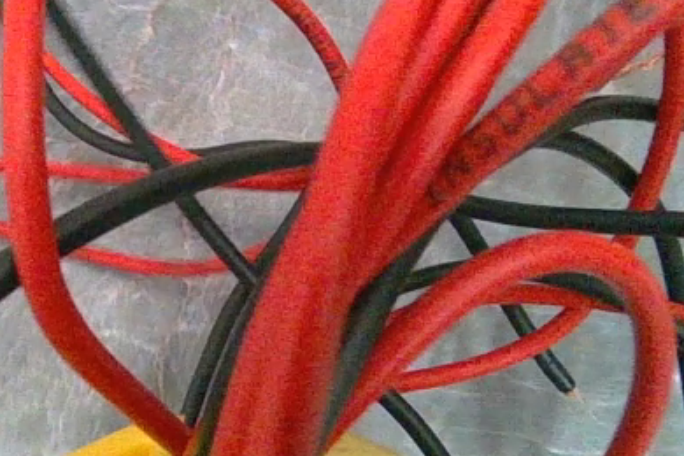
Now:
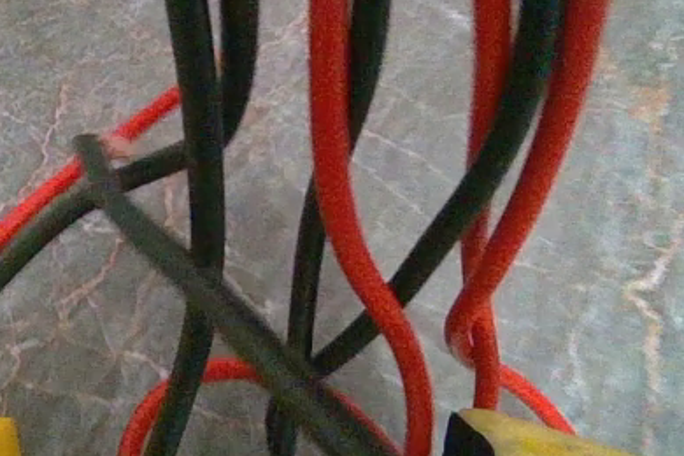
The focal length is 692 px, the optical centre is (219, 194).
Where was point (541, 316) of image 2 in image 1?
hidden
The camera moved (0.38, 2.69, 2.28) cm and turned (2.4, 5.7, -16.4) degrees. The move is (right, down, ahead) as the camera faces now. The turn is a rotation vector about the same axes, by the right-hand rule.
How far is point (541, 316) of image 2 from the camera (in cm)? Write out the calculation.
Same point in image 1: hidden, so can't triangulate
Depth ≈ 13.5 cm
